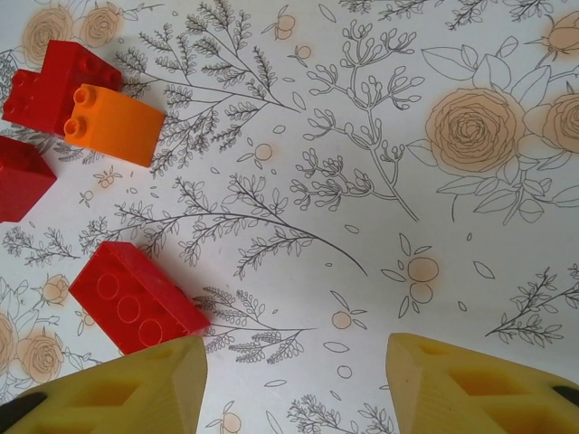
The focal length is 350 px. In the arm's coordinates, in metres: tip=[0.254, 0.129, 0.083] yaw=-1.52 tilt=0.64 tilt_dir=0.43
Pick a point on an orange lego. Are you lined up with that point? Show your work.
Orange lego: pixel (111, 124)
Where the gripper would land if lowered straight down: (336, 316)
Offset right in the image ≈ -0.105 m
Offset up in the image ≈ 0.095 m
Image right, in the arm's axes = (cos(yaw), sin(yaw)) = (cos(-1.52), sin(-1.52)) = (0.051, -0.999)
Image up, in the arm's axes = (-sin(yaw), cos(yaw)) = (0.999, 0.051)
Move = offset right * image right + offset up * image up = -0.105 * (0.051, -0.999) + 0.095 * (0.999, 0.051) = (0.090, 0.110) m
New position = tip + move = (0.254, 0.129) + (0.090, 0.110) = (0.344, 0.239) m
Distance to move = sqrt(0.090^2 + 0.110^2) = 0.142 m
Lined up (within 0.02 m)? 0.142 >= 0.02, so no
